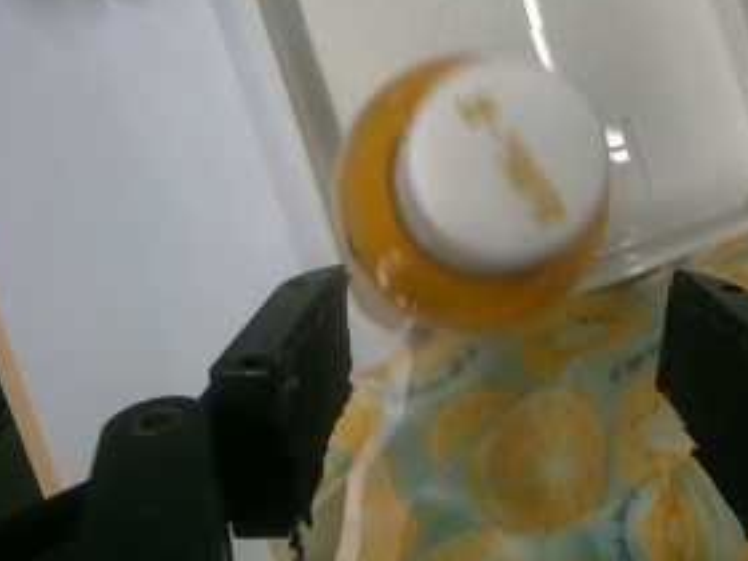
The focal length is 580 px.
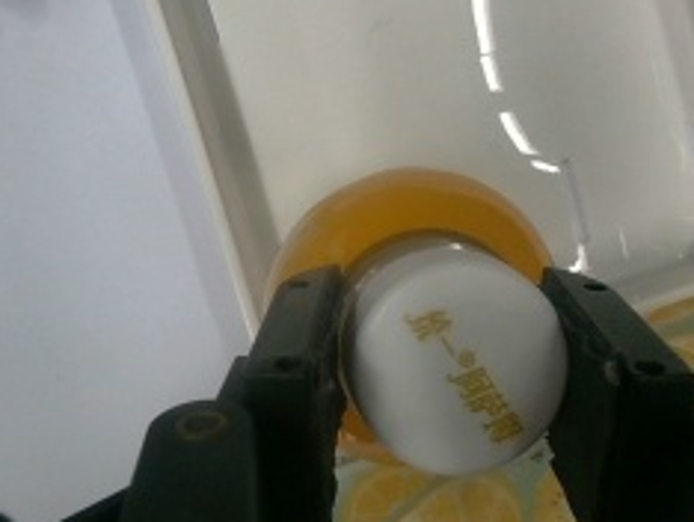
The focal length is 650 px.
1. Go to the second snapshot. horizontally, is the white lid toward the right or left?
right
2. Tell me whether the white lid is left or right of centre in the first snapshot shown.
right
